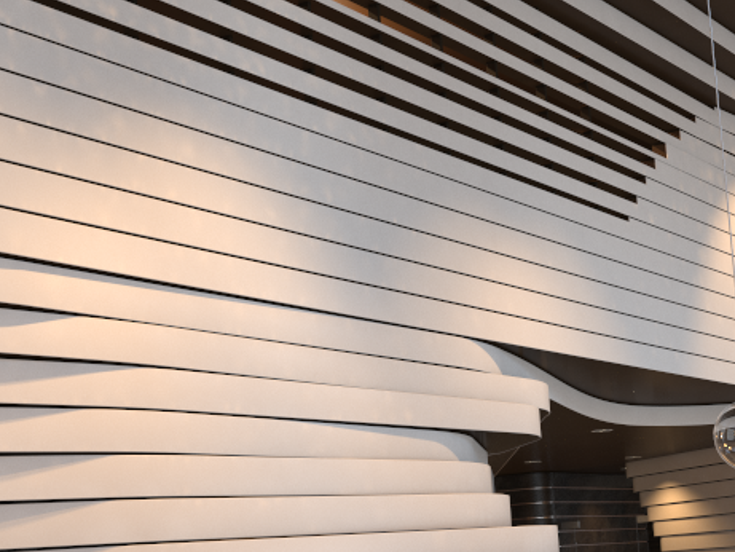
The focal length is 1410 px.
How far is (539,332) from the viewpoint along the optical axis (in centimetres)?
849

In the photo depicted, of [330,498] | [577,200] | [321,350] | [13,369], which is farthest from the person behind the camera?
[577,200]

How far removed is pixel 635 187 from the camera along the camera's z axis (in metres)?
9.91

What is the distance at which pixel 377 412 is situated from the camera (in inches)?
275

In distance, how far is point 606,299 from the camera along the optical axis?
9277 millimetres

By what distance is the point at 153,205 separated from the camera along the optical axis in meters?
6.07

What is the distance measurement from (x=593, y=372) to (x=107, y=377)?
4.71 meters

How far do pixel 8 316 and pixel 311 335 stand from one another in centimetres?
170

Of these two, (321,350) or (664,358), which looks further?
(664,358)

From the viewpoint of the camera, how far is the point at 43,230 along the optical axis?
18.3ft

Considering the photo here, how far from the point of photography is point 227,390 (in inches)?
245

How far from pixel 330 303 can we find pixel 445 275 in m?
1.05

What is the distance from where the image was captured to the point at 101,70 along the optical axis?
5.97m

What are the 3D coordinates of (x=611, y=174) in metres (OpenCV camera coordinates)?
(1.69, -0.70, 9.64)

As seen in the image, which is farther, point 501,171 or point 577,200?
point 577,200

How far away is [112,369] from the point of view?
5791 mm

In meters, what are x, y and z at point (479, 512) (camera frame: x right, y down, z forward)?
(0.56, 1.18, 6.97)

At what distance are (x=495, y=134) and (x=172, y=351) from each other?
3.13 metres

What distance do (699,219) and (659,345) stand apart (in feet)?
4.67

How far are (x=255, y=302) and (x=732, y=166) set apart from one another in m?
6.22

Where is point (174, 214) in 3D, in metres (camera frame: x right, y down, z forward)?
(-0.82, -0.26, 6.16)

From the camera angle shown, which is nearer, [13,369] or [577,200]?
[13,369]

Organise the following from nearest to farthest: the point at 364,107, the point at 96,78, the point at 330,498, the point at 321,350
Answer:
1. the point at 96,78
2. the point at 330,498
3. the point at 321,350
4. the point at 364,107
